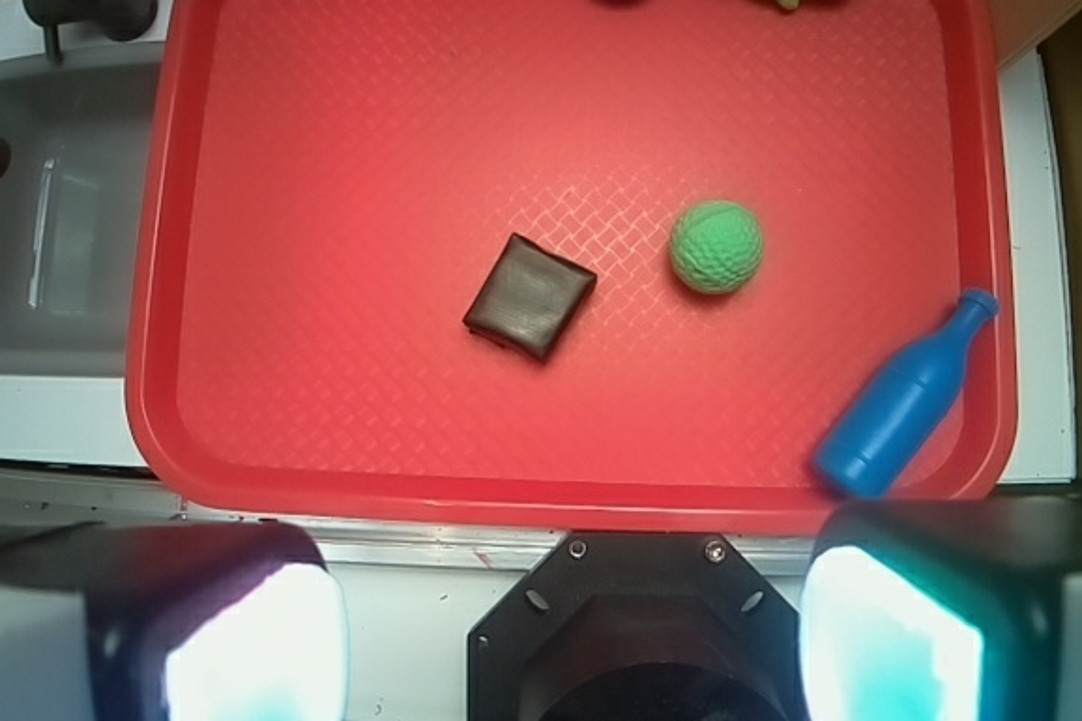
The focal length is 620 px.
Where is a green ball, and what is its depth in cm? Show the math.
Position in the image: (714, 246)
Opposite edges: (669, 248), (762, 248)
Span in the image = 762 − 669 = 93 px
True span ≈ 4.0 cm
Depth = focal length × true span ÷ span in the image = 620 × 4.0 ÷ 93 = 26.7 cm
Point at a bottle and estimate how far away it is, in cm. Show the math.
Position in the image: (905, 401)
Opposite edges: (882, 368), (944, 416)
Span in the image = √((944 − 882)² + (416 − 368)²) = 78 px
True span ≈ 3.4 cm
Depth = focal length × true span ÷ span in the image = 620 × 3.4 ÷ 78 = 27.0 cm
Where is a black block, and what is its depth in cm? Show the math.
Position in the image: (528, 294)
Opposite edges: (504, 345), (555, 256)
Span in the image = √((555 − 504)² + (345 − 256)²) = 103 px
True span ≈ 4.7 cm
Depth = focal length × true span ÷ span in the image = 620 × 4.7 ÷ 103 = 28.3 cm
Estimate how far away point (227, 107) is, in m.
0.314
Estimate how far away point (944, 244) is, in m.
0.294
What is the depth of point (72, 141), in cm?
31.8
